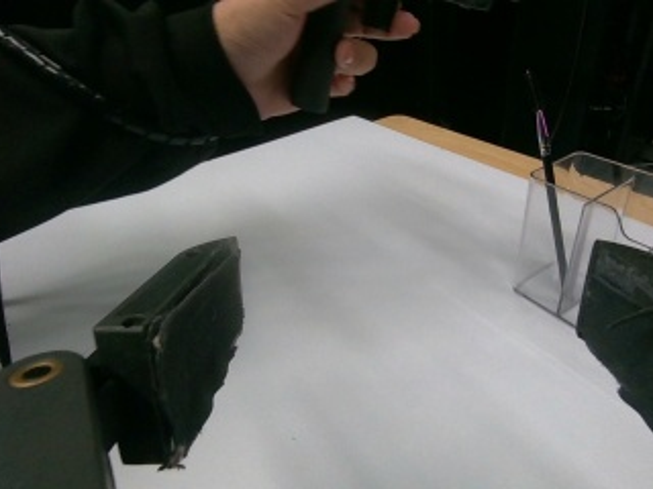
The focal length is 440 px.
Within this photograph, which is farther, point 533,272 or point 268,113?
point 533,272

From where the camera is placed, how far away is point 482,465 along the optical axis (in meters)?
0.232

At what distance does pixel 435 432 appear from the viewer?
252mm

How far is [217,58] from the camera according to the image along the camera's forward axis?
9.82 inches

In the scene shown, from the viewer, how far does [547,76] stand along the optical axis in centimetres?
139.9

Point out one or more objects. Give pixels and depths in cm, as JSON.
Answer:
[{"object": "pen", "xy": [549, 192], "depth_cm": 27.7}]

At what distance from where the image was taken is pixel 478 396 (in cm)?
26.7

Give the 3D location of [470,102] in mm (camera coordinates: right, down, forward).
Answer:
(558, -549, 1669)

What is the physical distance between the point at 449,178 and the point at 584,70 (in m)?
1.179

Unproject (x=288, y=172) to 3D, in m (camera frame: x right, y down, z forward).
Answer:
(-0.046, -0.091, 0.566)

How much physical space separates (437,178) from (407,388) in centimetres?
29.8

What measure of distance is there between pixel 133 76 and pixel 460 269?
10.79 inches

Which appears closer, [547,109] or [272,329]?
[272,329]

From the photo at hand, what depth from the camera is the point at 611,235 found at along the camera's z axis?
0.813 ft

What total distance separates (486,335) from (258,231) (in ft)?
0.817

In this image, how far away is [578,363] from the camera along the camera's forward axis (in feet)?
0.905

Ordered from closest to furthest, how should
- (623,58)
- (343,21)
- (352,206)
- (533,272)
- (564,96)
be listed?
(343,21), (533,272), (352,206), (564,96), (623,58)

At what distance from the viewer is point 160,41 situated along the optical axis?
0.250 metres
